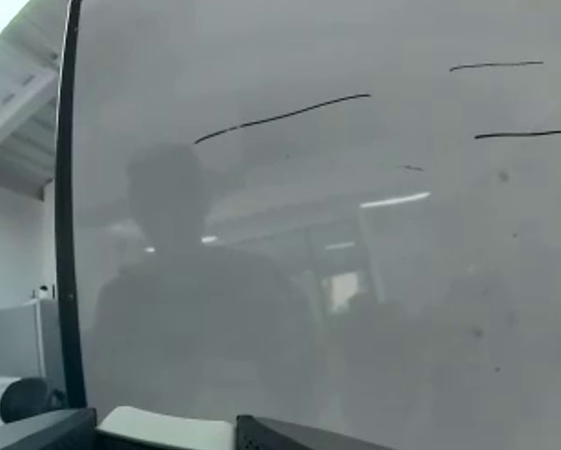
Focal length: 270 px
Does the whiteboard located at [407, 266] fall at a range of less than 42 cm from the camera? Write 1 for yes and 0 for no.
1
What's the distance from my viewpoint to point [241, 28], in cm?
24.2 cm
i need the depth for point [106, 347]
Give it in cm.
16.1 cm
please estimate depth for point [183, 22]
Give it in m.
0.254 m
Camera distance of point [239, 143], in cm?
20.3 cm
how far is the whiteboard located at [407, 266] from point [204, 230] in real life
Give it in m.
0.130 m
